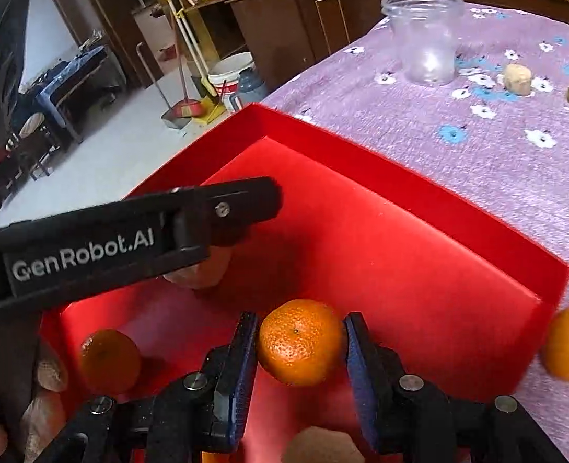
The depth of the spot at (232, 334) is 6 in.
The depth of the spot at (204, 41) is 68 in.
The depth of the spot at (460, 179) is 7 in.
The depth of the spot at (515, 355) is 4 in.
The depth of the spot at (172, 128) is 83 in.
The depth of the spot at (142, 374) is 6 in.
